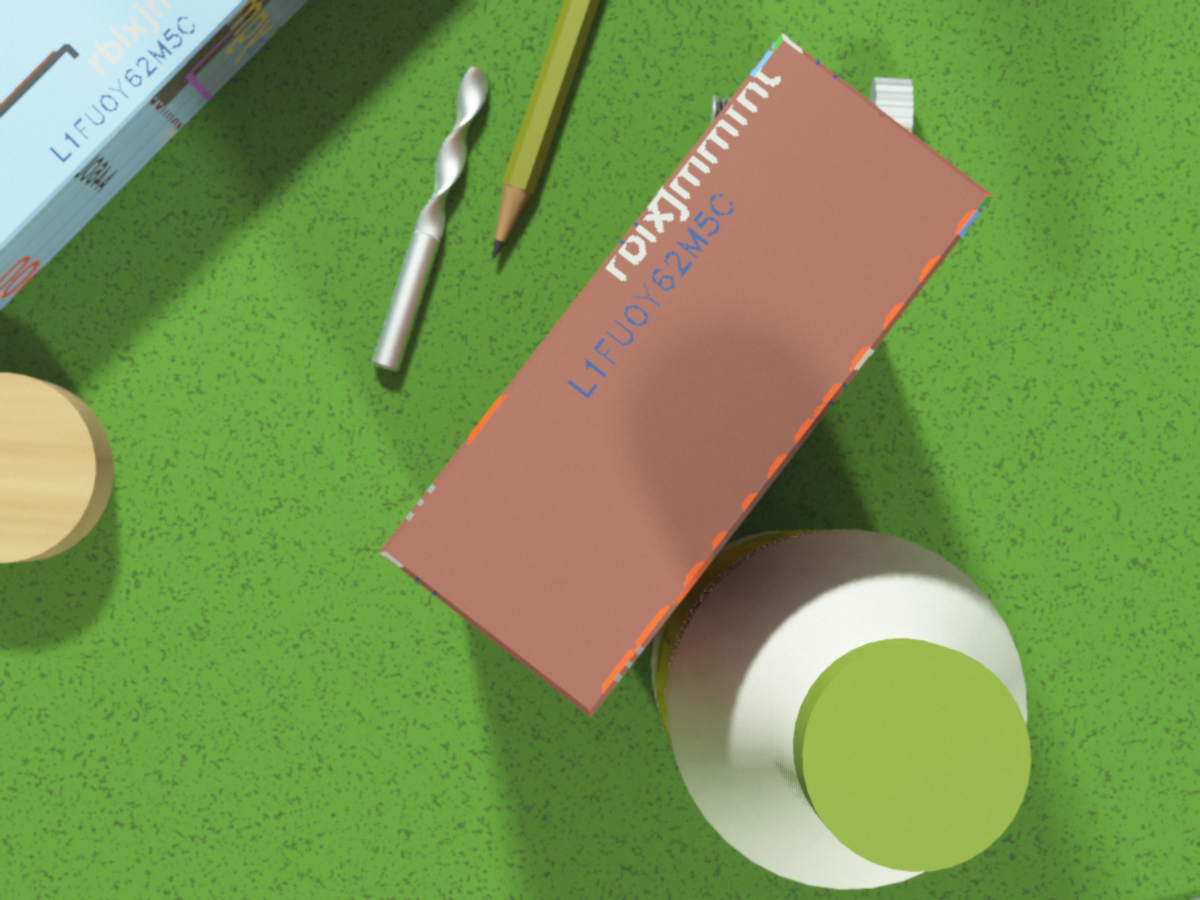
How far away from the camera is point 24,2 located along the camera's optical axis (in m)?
0.533

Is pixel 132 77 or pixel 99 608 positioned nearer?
pixel 132 77

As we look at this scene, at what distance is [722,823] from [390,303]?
18.2cm

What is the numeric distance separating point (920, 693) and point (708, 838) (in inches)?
9.30

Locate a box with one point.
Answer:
[686, 375]

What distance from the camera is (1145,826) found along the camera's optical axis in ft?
1.865

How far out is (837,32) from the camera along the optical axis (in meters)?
0.574

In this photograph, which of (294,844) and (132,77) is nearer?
(132,77)

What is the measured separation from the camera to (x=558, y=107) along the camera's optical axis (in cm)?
56.8

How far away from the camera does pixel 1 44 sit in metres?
0.533

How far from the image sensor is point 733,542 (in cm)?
56.5

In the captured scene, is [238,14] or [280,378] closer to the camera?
[238,14]

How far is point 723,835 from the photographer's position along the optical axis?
43.0 centimetres

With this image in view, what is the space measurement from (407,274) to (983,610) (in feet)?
0.616

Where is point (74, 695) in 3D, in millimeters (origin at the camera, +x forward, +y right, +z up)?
(569, -116, -54)

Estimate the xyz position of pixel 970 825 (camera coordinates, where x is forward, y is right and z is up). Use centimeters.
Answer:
(33.8, 4.9, -4.9)

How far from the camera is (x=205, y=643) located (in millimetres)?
570

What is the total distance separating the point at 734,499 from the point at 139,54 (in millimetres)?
205
